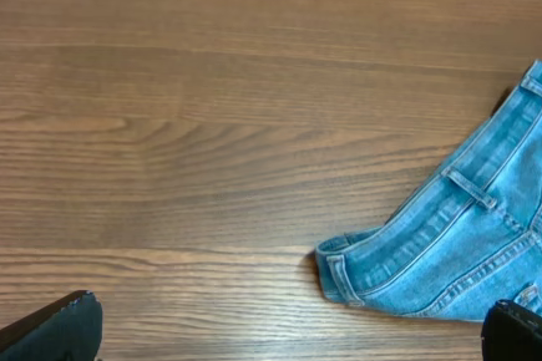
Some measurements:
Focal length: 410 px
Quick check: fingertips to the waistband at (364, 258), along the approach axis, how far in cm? Roughly 18.6 centimeters.
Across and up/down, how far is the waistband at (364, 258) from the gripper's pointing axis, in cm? Shift 5.5 centimeters right and 12.9 centimeters down.
